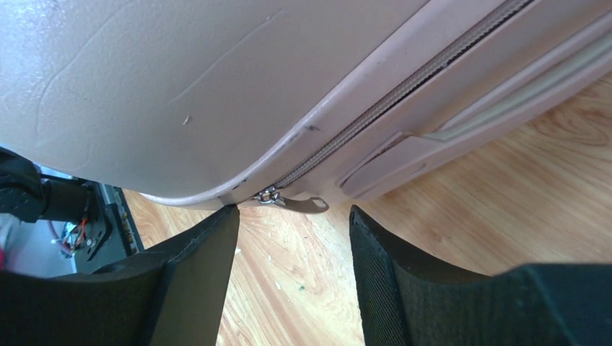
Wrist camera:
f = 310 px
[INFO] distant one of the zipper near (404,89), the spot at pixel (37,301): zipper near (404,89)
[INFO] closer one (the spot at pixel (462,203), the spot at pixel (213,138)): spot at pixel (213,138)
[INFO] the spot at pixel (529,77) range from camera (meters): 0.12
[INFO] depth of the spot at pixel (505,145) (meters): 0.20
